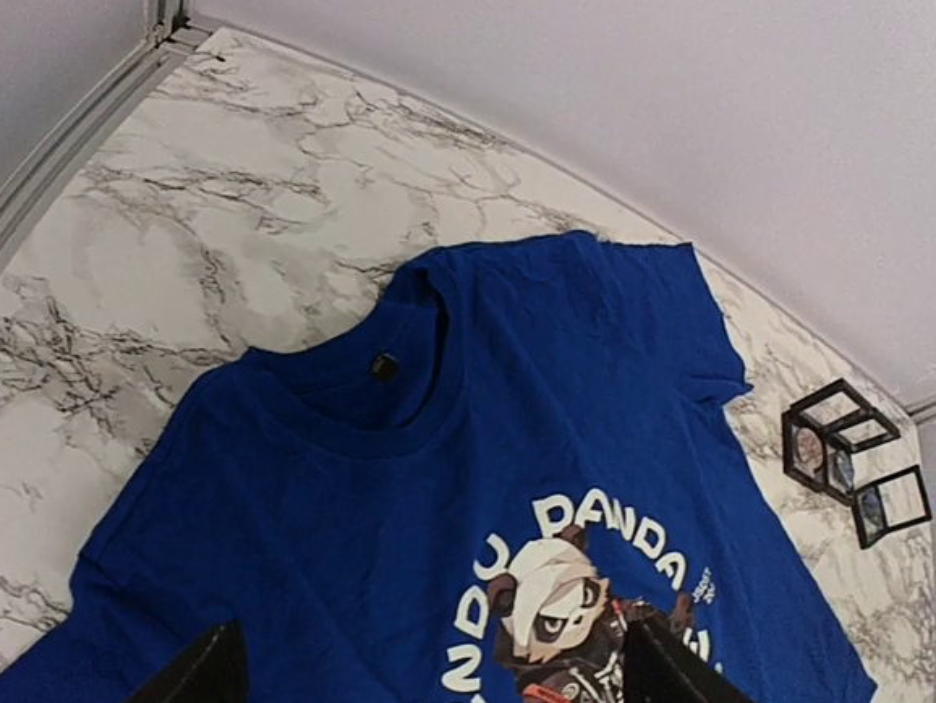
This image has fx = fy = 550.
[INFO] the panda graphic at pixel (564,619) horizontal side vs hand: right
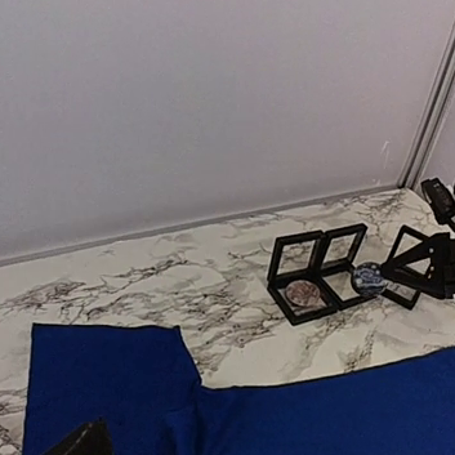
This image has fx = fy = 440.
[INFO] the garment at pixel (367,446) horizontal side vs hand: right
